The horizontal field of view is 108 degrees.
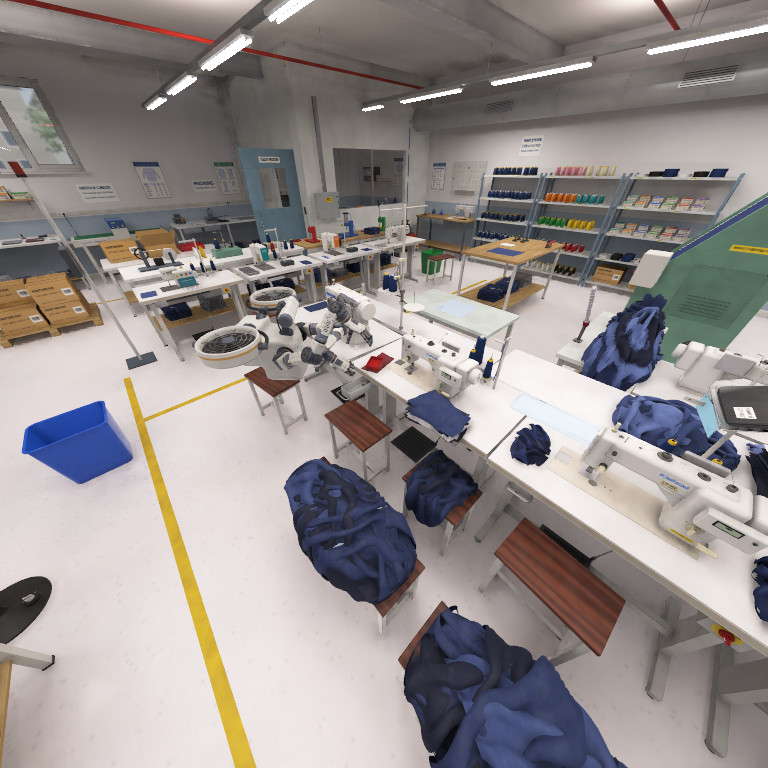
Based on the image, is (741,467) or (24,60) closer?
(741,467)

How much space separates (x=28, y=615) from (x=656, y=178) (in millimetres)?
7538

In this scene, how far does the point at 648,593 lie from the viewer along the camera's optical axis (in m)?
1.47

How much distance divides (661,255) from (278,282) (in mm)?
4642

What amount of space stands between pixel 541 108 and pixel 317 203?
4065mm

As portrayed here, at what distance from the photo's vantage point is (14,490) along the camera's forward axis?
1967 millimetres

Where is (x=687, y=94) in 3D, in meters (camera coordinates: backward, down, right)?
(-3.458, -3.622, 3.797)

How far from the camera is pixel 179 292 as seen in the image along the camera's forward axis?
2.95 metres

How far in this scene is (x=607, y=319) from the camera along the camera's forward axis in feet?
7.71

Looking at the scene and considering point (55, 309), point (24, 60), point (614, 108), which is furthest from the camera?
point (24, 60)

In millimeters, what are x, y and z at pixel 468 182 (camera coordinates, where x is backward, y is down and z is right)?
(-6324, -4610, 1933)

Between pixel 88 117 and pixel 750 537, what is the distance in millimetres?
9086

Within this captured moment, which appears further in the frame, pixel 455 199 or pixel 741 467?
pixel 455 199

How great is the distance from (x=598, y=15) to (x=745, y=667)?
253.44 inches

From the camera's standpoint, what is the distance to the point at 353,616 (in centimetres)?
140.0

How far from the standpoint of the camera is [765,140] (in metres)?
3.52

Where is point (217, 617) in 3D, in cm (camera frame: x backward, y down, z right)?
(-140.1, 118.3, -84.4)

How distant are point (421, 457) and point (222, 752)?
156.2 cm

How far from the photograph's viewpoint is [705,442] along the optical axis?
119.1 cm

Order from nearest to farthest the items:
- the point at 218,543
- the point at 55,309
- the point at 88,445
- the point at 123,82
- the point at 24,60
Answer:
the point at 218,543
the point at 88,445
the point at 55,309
the point at 24,60
the point at 123,82

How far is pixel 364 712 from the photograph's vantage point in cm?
115.3

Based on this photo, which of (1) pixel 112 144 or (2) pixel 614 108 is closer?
(2) pixel 614 108

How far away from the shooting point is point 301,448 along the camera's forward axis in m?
2.24
